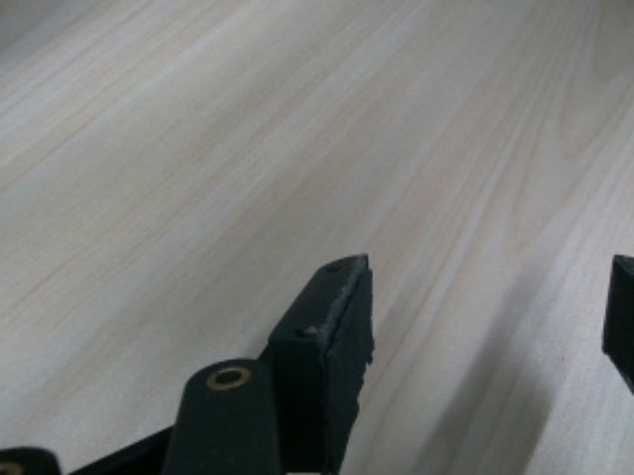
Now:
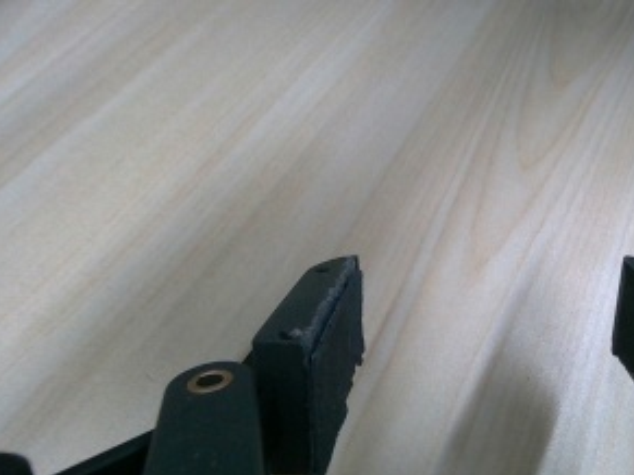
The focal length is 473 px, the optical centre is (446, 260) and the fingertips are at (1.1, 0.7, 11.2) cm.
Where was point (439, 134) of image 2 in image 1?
[484, 118]
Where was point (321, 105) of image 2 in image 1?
[371, 83]
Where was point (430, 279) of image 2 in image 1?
[470, 259]
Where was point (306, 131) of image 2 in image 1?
[356, 108]
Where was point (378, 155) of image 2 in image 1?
[424, 136]
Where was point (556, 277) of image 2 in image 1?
[594, 265]
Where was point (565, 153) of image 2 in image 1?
[606, 145]
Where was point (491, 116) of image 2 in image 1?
[535, 104]
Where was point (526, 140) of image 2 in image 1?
[568, 130]
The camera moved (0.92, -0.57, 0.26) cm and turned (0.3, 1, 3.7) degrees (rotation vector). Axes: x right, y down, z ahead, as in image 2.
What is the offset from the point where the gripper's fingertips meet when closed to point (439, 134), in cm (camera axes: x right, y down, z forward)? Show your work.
Match in image 1: (484, 118)
Lens distortion: small
Corrected for the turn = (484, 118) rotated by (-0.3, -1, -3.7) degrees = (467, 119)
Parallax in x = 467 − 439 = 28 px
Pixels from centre = 467 − 446 = 21 px
Depth = (focal length × move right − pixels from centre × move ahead) / parallax = (473 × 0.92 − 21 × 0.26) / 28 = (435.16 − 5.46) / 28 = 429.7 / 28 = 15.3 cm
Right of the camera = (x − centre x) × depth / focal length = (439 − 446) × 15.3 / 473 = -0.2 cm
Down from the camera = (y − centre y) × depth / focal length = (134 − 260) × 15.3 / 473 = -4.1 cm
Offset = (right, down, depth) − fingertips = (-0.2, -4.1, 15.3) − (1.1, 0.7, 11.2) = (-1.3, -4.8, 4.1) cm
Between the fingers? no
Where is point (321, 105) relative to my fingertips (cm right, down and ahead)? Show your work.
Match in image 1: (371, 83)
Lens distortion: small
Corrected for the turn = (371, 83) rotated by (-0.3, -1, -3.7) degrees = (351, 91)
Parallax in x = 351 − 321 = 30 px
Pixels from centre = 351 − 446 = -95 px
Depth = (focal length × move right − pixels from centre × move ahead) / parallax = (473 × 0.92 − (-95) × 0.26) / 30 = (435.16 − (-24.7)) / 30 = 459.86 / 30 = 15.3 cm
Right of the camera = (x − centre x) × depth / focal length = (321 − 446) × 15.3 / 473 = -4.0 cm
Down from the camera = (y − centre y) × depth / focal length = (105 − 260) × 15.3 / 473 = -5.0 cm
Offset = (right, down, depth) − fingertips = (-4.0, -5.0, 15.3) − (1.1, 0.7, 11.2) = (-5.1, -5.7, 4.1) cm
Between the fingers? no
